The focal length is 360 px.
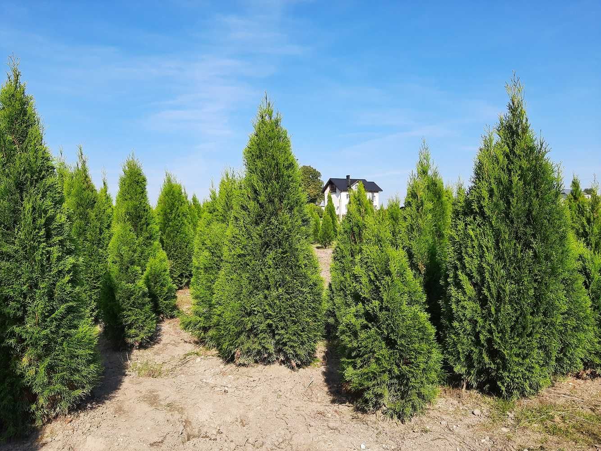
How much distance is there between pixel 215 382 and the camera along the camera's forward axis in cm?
588

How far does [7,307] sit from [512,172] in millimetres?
6549

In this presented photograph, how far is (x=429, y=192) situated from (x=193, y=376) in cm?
711

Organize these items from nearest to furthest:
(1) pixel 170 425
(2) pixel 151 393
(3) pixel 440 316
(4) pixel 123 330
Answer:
(1) pixel 170 425
(2) pixel 151 393
(3) pixel 440 316
(4) pixel 123 330

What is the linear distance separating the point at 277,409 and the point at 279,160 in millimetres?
3969

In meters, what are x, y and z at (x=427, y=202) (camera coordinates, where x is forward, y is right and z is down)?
(7.72, 2.74, -0.49)

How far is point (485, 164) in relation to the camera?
509 centimetres

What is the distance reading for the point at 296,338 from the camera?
6090 mm

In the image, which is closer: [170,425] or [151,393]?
[170,425]

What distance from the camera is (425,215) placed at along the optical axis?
7.61 m

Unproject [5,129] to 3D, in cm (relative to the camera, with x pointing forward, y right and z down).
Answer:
(440, -363, -118)

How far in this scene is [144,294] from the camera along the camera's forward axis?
7.66m

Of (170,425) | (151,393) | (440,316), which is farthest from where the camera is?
(440,316)

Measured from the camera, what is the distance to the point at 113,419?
14.8ft

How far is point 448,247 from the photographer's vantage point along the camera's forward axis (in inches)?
212

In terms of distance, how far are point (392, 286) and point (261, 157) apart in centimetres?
337

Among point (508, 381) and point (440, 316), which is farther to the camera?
point (440, 316)

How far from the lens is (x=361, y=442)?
13.6 ft

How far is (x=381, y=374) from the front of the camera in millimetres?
4461

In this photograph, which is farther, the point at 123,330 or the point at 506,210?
the point at 123,330

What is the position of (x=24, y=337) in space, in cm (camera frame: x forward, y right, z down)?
(417, -322, 130)

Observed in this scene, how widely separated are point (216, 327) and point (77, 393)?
9.72 feet

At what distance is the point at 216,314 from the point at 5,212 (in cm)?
374
